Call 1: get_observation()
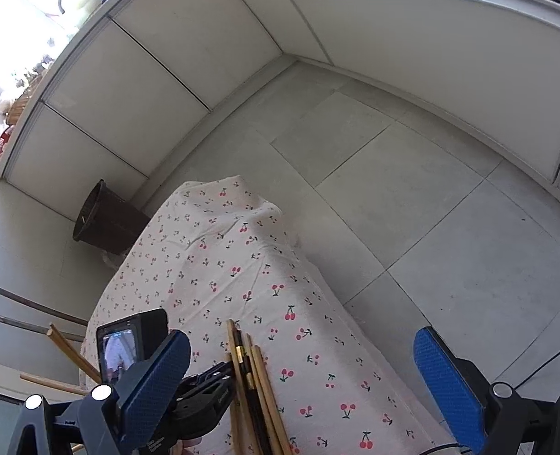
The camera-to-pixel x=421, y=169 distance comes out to 56 centimeters.
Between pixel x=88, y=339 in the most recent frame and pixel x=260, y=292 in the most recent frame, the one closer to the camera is pixel x=260, y=292 in the most recent frame.
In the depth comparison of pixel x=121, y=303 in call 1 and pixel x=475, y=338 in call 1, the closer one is pixel x=475, y=338 in call 1.
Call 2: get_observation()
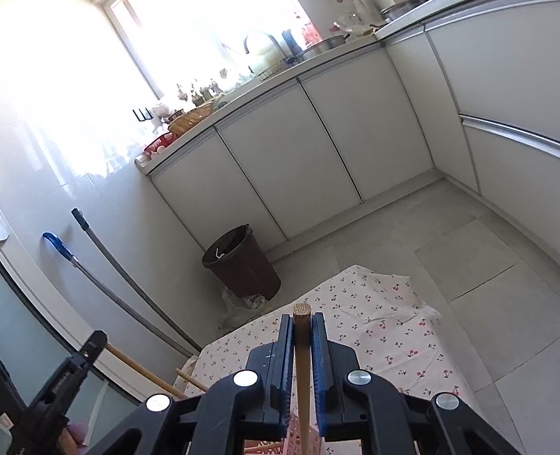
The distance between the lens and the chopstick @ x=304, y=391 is 12 centimeters.
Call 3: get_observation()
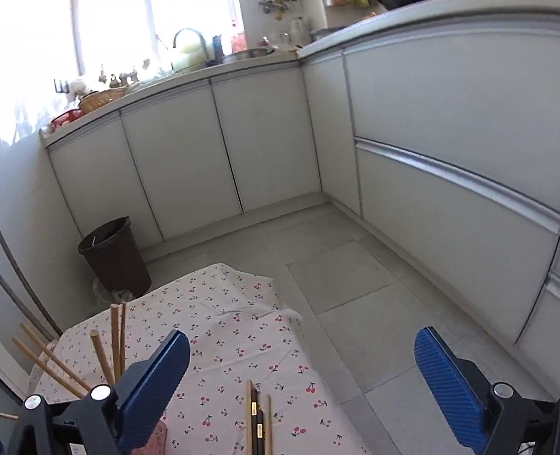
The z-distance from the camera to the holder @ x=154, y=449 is 25 centimeters.
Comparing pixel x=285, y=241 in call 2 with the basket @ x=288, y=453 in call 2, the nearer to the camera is the basket @ x=288, y=453 in call 2.
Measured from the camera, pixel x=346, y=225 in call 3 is 121 centimeters away.
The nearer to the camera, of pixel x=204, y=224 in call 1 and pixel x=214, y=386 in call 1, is pixel x=214, y=386 in call 1.
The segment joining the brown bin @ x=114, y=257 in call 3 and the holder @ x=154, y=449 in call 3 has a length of 85 centimeters.
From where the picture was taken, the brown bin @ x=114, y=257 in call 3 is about 93 centimeters away.
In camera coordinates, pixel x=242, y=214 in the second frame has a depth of 131 centimeters.
